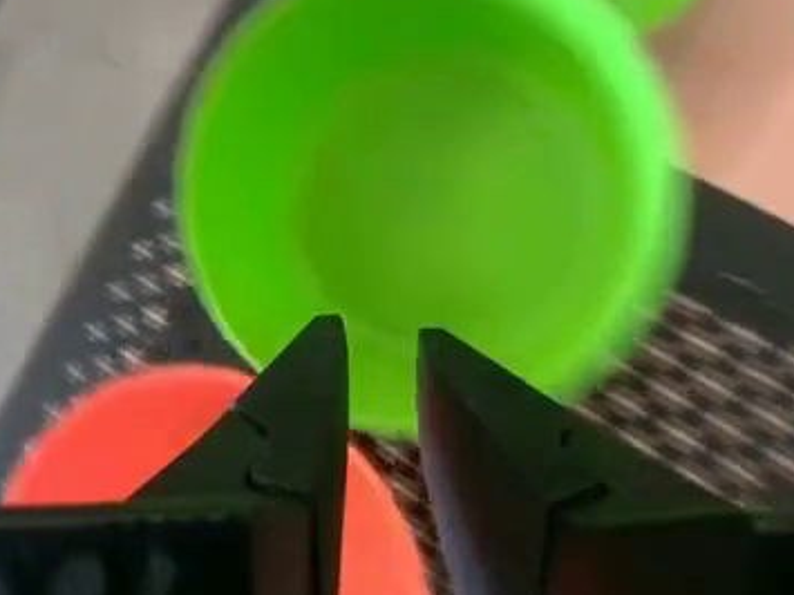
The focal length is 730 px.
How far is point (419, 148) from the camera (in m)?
0.212
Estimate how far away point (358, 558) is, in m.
0.181
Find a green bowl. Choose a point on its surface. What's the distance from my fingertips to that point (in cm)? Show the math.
Where the fingertips would meet: at (384, 356), depth ≈ 11.0 cm
Green bowl: at (432, 186), depth ≈ 21.1 cm
Ahead = object depth − fingertip depth = 21.1 − 11.0 = 10.1 cm
Right of the fingertips ≈ 2.4 cm
Down from the fingertips ≈ -3.2 cm
Distance = √(ahead² + right² + down²) = √(10.1² + 2.4² + (-3.2)²) = 10.9 cm
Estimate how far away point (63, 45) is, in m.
1.447
